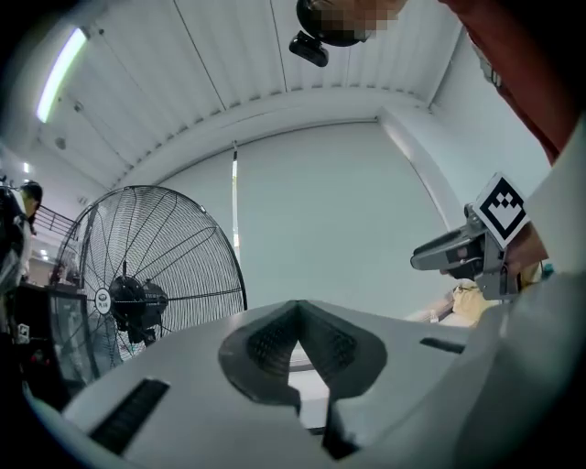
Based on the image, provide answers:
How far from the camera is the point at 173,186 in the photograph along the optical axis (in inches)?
54.24

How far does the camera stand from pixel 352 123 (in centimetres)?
132.6

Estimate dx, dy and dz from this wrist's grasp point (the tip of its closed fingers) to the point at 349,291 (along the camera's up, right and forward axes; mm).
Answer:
(-321, 344, 699)

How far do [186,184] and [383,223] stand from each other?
2.032 meters

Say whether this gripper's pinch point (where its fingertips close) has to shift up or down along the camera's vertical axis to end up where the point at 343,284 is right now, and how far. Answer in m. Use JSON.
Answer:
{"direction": "down", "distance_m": 0.276}

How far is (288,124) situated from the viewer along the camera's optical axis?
1.336 meters

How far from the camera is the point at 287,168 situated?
118.4 centimetres

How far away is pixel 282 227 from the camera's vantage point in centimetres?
100.5

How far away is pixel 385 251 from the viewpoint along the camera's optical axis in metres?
0.855

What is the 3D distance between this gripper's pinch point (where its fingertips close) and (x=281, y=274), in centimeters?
82.7

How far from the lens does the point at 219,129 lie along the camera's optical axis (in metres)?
1.238

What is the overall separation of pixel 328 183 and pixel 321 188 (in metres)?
0.072

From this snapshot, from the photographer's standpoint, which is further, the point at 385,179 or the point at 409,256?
the point at 385,179

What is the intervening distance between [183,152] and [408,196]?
2.490m

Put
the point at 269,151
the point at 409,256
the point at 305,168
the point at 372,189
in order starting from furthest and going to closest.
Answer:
the point at 269,151, the point at 305,168, the point at 372,189, the point at 409,256

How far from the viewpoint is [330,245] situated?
92.1cm

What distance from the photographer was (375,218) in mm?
937

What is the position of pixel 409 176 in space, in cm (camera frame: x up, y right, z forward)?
(53.7, 108.8, 102.4)

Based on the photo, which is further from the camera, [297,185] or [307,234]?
[297,185]

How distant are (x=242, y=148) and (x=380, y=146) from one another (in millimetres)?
1507

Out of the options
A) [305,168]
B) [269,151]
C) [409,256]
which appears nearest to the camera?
[409,256]

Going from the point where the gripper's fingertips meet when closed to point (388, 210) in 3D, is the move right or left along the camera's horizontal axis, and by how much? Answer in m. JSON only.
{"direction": "right", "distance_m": 0.725}

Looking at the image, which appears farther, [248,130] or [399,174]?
[248,130]

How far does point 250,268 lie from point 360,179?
44.44 inches

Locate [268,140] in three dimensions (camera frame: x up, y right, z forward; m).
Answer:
(1.031, -0.282, 1.357)

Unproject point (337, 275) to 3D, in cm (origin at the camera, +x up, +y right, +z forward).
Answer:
(-27.3, 28.0, 85.2)

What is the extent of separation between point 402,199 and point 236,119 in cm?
185.0
